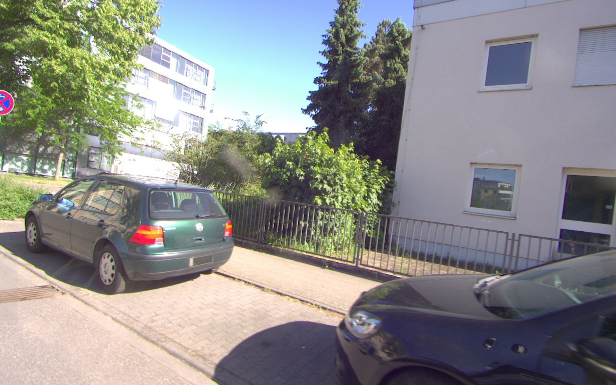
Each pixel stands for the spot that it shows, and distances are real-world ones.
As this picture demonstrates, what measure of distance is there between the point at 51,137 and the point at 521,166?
3662 cm

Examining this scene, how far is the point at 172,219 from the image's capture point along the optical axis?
401 cm

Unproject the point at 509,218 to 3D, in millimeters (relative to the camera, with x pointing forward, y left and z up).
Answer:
(9126, -5761, -487)

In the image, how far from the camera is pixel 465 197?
9784 millimetres

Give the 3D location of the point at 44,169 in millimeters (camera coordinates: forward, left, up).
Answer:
(29507, 24707, 2806)

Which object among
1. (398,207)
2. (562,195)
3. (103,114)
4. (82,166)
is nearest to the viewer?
(562,195)

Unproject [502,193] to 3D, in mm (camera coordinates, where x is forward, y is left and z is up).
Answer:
(11508, -7012, 274)

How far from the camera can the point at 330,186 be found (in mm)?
7299

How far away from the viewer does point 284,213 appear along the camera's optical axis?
739 centimetres

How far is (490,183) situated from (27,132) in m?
35.9

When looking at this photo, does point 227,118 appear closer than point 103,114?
Yes

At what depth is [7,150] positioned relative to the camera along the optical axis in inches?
1057

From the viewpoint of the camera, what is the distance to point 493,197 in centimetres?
1164

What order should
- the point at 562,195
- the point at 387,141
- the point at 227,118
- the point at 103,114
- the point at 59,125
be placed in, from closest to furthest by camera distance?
the point at 562,195
the point at 387,141
the point at 227,118
the point at 59,125
the point at 103,114

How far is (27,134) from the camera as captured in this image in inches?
1100

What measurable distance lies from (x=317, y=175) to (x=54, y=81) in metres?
8.68

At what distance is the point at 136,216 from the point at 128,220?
11cm

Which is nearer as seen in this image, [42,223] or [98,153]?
[42,223]

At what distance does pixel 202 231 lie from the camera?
4.28m

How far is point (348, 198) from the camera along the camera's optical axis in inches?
291

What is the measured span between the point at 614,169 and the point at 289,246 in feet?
27.6

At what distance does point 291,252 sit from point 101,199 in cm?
374

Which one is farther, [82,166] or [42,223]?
[82,166]
